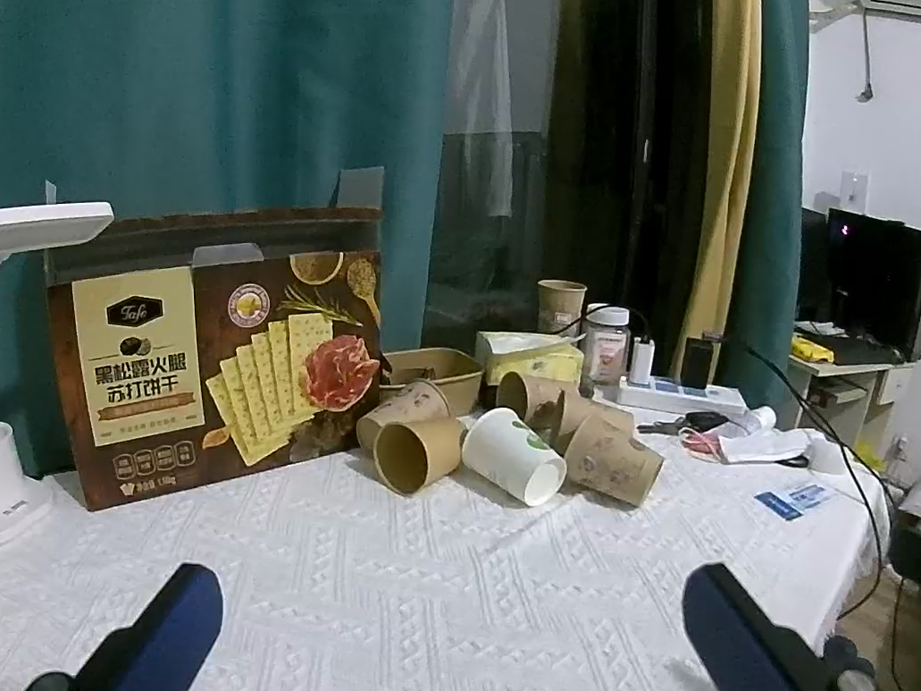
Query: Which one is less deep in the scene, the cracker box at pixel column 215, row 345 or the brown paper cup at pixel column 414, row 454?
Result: cracker box
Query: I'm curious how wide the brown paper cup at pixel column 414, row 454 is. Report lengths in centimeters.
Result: 8.3
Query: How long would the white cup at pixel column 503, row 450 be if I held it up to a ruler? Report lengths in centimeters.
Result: 10.0
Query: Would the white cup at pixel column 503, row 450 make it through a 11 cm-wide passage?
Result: yes
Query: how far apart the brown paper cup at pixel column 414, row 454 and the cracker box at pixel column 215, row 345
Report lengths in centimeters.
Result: 21.5
